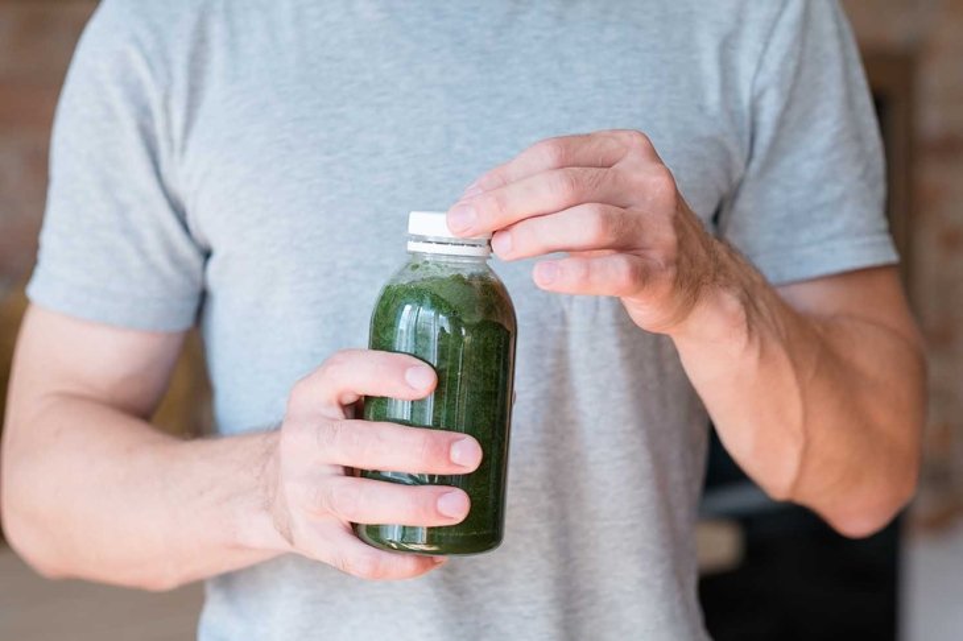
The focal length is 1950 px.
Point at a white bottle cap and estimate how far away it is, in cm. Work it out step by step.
Position in the image: (442, 236)
Endpoints: (408, 226), (491, 252)
Apparent size = √((491 - 408)² + (252 - 226)²) = 87 px
Physical size ≈ 3.8 cm
Depth = focal length · physical size / apparent size = 1950 · 3.8 / 87 = 85.2 cm
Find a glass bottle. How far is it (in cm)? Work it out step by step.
Position in the image: (466, 369)
Endpoints: (442, 214), (455, 551)
Apparent size = √((455 - 442)² + (551 - 214)²) = 337 px
Physical size ≈ 15.2 cm
Depth = focal length · physical size / apparent size = 1950 · 15.2 / 337 = 88.0 cm
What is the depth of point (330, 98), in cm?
103.0
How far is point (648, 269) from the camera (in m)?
0.847
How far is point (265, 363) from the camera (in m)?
1.025
